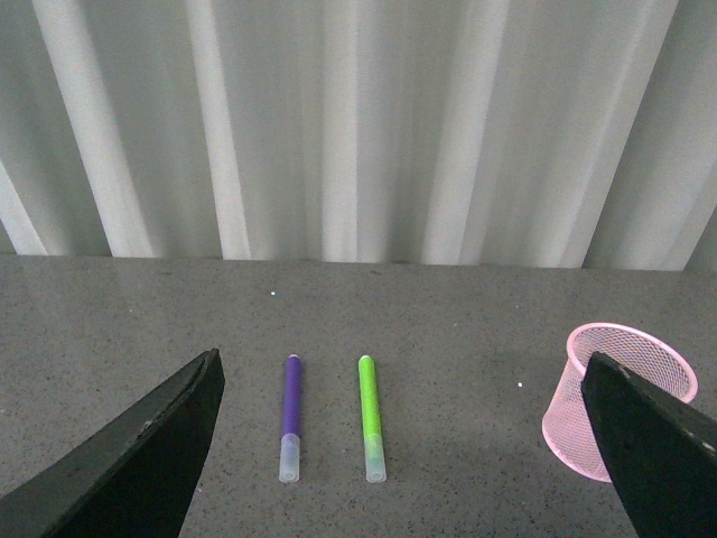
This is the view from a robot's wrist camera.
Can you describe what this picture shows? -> Two capped pens, one purple and one green, lie on a dark speckled surface near a pink mesh holder, with a pale curtain behind and two dark gripper fingers at the sides.
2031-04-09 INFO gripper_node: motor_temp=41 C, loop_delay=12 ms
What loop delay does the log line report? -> The log line reports a loop delay of 12 ms.
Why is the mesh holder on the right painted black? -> The mesh holder on the right is actually pink, not black.
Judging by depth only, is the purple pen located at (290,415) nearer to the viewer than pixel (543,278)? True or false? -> true
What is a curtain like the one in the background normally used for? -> A curtain is normally used to block light or give privacy.
